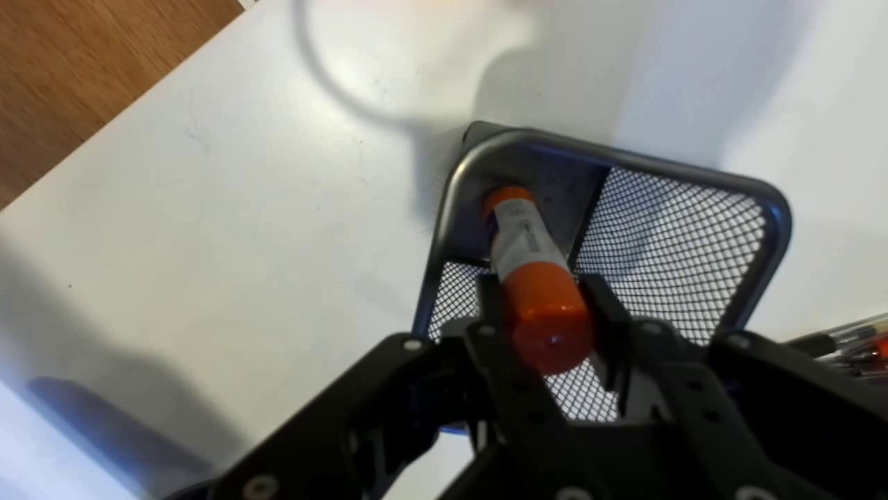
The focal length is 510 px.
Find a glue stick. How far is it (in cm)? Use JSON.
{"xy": [550, 320], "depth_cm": 14.2}
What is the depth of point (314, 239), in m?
0.252
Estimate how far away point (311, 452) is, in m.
0.088
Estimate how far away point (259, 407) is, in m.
0.295
